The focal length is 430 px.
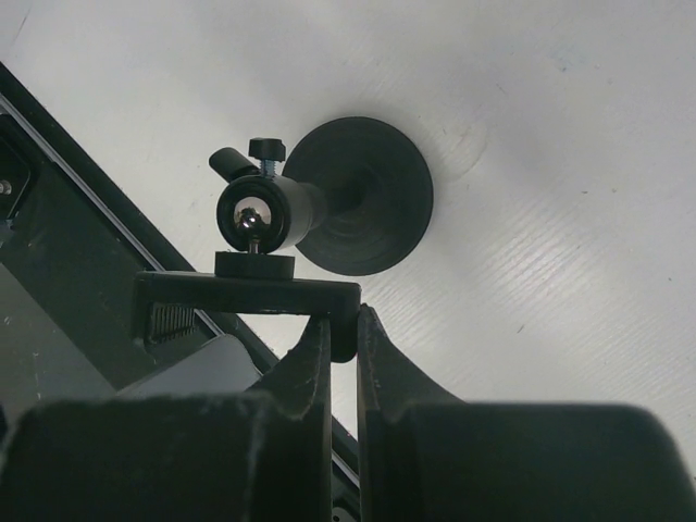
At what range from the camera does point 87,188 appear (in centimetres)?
38.5

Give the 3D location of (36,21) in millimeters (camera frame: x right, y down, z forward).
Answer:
(-270, -212, 364)

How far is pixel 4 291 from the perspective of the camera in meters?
0.441

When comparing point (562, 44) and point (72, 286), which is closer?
point (562, 44)

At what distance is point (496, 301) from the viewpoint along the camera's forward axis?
0.300 meters

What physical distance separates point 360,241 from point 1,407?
1.553ft

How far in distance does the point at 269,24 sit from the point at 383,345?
0.944 feet

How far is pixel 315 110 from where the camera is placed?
309mm

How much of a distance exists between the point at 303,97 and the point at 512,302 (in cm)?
21.1

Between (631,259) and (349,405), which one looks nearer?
(631,259)

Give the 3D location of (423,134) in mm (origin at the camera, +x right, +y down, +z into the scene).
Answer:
(51, -91, 291)

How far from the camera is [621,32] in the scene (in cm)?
24.7

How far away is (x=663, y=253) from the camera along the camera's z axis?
0.265 meters

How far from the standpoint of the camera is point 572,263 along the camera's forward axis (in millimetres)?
281

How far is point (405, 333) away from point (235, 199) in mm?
211

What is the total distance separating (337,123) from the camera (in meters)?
0.300

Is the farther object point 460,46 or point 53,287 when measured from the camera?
point 53,287
